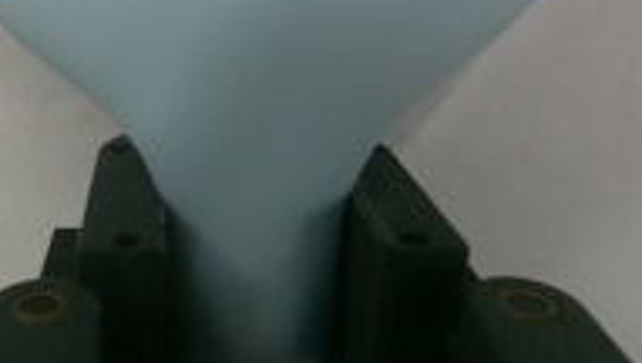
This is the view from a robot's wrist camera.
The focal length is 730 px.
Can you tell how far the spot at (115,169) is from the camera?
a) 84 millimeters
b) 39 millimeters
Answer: a) 84 millimeters
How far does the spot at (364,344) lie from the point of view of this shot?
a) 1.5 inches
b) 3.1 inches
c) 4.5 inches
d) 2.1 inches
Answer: b) 3.1 inches
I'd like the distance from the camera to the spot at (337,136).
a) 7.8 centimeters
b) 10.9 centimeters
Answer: a) 7.8 centimeters
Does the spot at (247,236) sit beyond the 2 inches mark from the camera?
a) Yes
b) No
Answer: a) Yes
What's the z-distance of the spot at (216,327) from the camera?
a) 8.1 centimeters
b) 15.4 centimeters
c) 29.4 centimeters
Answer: a) 8.1 centimeters
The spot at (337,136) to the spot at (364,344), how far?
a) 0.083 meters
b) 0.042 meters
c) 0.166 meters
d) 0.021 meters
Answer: d) 0.021 meters
